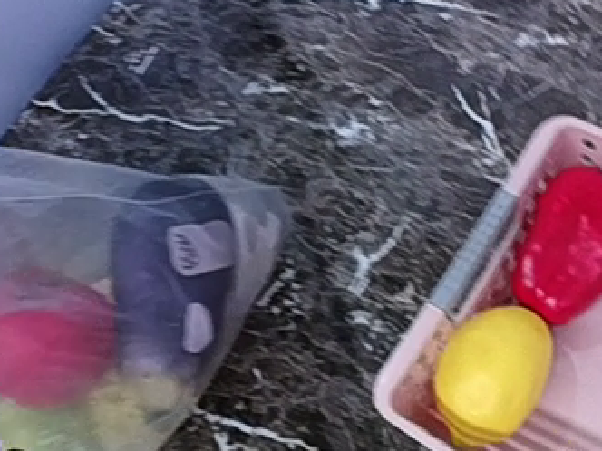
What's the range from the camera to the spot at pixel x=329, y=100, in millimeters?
about 529 mm
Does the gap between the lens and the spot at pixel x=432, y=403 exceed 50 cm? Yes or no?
no
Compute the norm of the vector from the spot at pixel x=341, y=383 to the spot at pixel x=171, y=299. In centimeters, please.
about 15.2 cm
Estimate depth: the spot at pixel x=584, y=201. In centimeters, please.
about 34.1 cm
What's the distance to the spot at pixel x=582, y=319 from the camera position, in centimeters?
about 37.2 cm
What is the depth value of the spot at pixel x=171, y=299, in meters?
about 0.314 m
